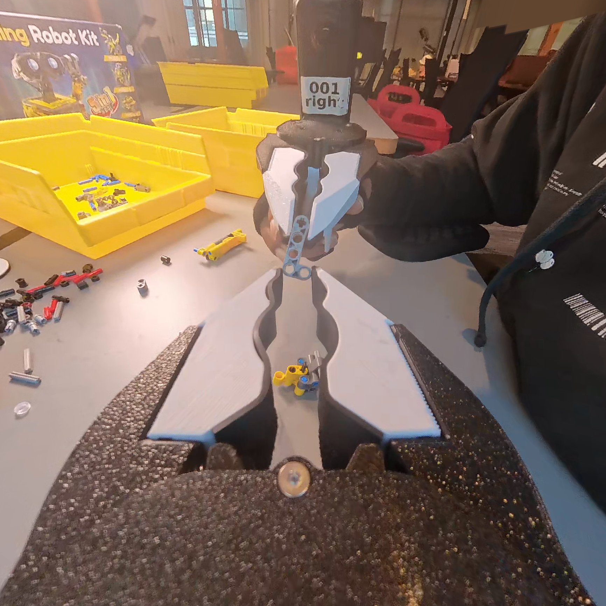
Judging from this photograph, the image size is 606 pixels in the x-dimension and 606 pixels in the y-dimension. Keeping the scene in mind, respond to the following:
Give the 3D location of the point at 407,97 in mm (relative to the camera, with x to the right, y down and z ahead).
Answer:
(453, -891, 1216)

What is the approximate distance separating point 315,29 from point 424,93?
4971 millimetres

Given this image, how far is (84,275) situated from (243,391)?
12.65 inches

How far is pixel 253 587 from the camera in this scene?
40 mm

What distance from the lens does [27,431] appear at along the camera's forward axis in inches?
7.21

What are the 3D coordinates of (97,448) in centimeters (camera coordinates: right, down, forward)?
(-4.4, 3.1, 6.0)

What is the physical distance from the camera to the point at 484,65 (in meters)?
0.926

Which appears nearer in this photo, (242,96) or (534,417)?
(534,417)

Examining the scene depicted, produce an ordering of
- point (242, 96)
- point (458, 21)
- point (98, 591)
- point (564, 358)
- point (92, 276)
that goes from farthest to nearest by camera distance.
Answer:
point (458, 21) > point (242, 96) > point (92, 276) > point (564, 358) > point (98, 591)

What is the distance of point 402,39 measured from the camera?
182.61 inches

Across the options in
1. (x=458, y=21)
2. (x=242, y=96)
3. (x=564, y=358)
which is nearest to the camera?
(x=564, y=358)

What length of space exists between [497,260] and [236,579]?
439 mm

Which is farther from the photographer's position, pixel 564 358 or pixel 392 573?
pixel 564 358

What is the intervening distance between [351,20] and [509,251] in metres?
0.351

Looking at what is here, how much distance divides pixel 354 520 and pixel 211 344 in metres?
0.060

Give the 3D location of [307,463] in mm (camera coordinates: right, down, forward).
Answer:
(3, 95, 168)

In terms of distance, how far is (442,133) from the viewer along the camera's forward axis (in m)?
0.905

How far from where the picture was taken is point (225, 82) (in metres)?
0.846

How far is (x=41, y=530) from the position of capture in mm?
48

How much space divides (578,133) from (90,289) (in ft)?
1.506

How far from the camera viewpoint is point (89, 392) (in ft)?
0.676

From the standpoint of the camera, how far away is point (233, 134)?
42.7 cm

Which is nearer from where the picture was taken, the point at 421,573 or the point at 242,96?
the point at 421,573
